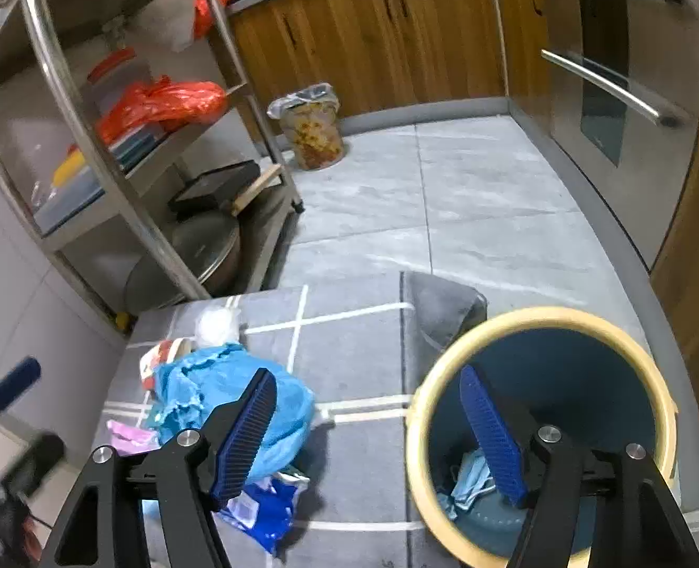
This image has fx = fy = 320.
1. Is it the spot at (415,169) or the spot at (153,514) that's farther from the camera? Use a full sentence.
Of the spot at (415,169) and the spot at (153,514), the one with the larger depth is the spot at (415,169).
2. What's the 3D distance the spot at (415,169) to the spot at (303,88)? Use a full sentence.
The spot at (415,169) and the spot at (303,88) are 66.9 cm apart.
3. how far between the spot at (203,381) and the spot at (464,250)
Use a full sentence.
Taking depth into account, the spot at (203,381) and the spot at (464,250) are 63.8 cm apart.
4. Compute the depth of the spot at (303,88) in camera coordinates. Use a full sentence.
By my estimate, the spot at (303,88) is 123.8 cm from the camera.
5. From where the camera is, is the spot at (464,250) the more distant one compared to the spot at (345,209)? Reply YES or NO.
NO
6. Estimate depth: the spot at (203,381). Use a full sentence.
The depth of the spot at (203,381) is 29.5 cm.
7. So how far is the spot at (345,209) from the spot at (617,297)? Use a full sentence.
The direct distance between the spot at (345,209) and the spot at (617,297) works out to 79.5 cm.
